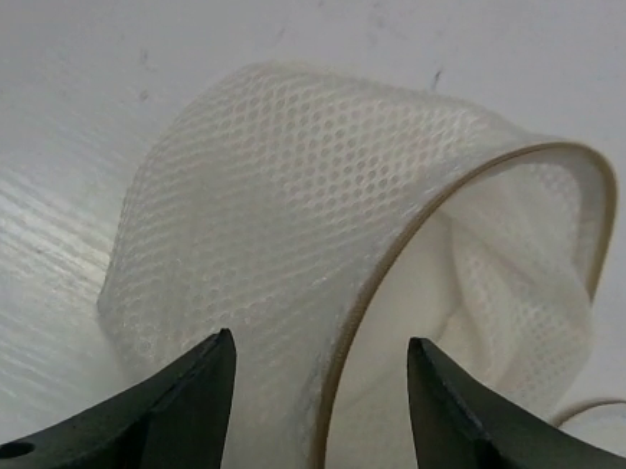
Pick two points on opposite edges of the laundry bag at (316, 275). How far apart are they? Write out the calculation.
Real size ≈ 20.7 cm
Endpoints: (140, 169), (548, 415)
Size in the image = √((548 - 140)² + (415 - 169)²) = 476 px
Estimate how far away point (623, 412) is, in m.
0.289
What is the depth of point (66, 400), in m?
0.188
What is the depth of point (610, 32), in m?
0.317
